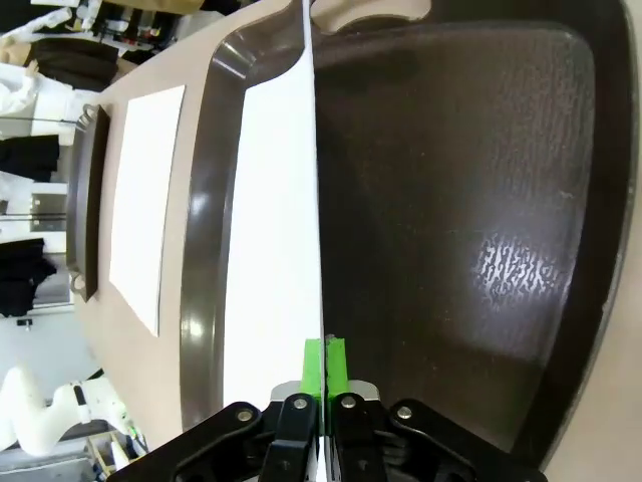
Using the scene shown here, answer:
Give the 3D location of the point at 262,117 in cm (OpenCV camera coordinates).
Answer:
(-4.3, -9.5, 24.5)

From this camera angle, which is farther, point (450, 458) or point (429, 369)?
point (429, 369)

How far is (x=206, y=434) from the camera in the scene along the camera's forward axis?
0.280 feet

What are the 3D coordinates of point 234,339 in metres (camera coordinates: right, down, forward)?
(-0.070, 0.070, 0.278)

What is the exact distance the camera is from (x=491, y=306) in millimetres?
144

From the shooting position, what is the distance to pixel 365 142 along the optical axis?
187mm

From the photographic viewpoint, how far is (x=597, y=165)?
10.8cm

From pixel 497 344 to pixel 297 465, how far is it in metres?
0.107

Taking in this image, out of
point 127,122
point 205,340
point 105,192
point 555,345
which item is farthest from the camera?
point 105,192

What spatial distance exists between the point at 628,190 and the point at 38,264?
4.786 meters

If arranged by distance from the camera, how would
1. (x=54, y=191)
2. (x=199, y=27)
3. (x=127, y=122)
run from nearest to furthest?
(x=127, y=122)
(x=199, y=27)
(x=54, y=191)

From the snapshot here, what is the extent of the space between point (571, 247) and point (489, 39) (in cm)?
9.9

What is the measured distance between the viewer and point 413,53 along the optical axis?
16.3 cm

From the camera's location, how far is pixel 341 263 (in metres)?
0.201

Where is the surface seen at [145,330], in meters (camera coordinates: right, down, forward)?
(-0.236, 0.106, 0.439)

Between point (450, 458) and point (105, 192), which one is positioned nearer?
point (450, 458)

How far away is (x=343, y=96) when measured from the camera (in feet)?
0.644

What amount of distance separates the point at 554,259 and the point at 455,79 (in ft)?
0.305

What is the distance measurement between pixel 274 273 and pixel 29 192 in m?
4.713

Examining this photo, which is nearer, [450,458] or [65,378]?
[450,458]

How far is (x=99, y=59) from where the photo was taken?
166.0cm

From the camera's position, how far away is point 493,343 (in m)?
0.143

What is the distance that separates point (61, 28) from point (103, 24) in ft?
1.391
